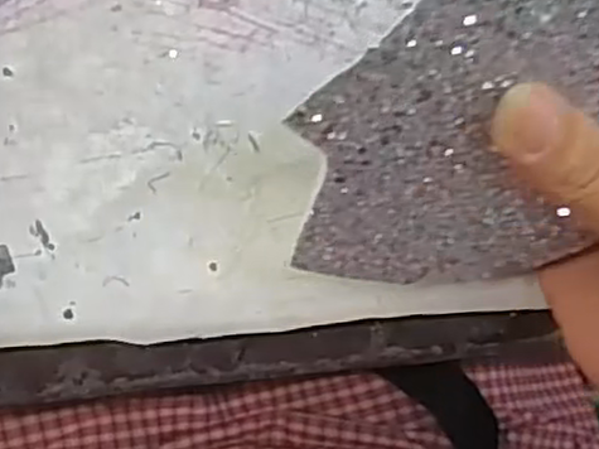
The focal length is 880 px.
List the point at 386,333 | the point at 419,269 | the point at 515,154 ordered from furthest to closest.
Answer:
the point at 386,333
the point at 419,269
the point at 515,154

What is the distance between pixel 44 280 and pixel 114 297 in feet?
0.08

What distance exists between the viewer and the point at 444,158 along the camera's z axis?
249 millimetres

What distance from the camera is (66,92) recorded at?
0.28 m

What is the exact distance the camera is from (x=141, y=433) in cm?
44.5

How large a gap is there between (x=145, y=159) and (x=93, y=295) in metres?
0.05

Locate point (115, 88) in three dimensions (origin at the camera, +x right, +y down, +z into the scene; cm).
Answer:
(-6.0, -4.4, 28.5)

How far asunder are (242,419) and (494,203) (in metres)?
0.23

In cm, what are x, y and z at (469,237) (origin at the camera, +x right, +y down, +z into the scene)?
(5.0, 0.4, 26.7)

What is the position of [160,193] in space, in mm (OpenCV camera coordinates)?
(-46, -10, 290)

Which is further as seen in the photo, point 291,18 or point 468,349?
point 468,349

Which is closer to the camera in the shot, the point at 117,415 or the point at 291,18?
the point at 291,18

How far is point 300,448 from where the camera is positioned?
451 millimetres

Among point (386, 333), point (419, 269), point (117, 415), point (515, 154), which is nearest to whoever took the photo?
point (515, 154)

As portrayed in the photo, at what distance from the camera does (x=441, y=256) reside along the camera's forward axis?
0.27 meters

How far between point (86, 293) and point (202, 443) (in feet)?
0.57

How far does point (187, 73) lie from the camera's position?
290mm

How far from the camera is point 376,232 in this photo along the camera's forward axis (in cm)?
26.4

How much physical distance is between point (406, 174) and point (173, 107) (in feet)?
0.28

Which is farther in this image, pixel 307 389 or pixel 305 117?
pixel 307 389

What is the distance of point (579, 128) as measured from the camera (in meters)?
0.23

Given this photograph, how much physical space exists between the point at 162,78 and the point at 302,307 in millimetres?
90

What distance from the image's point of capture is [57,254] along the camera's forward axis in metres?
0.28
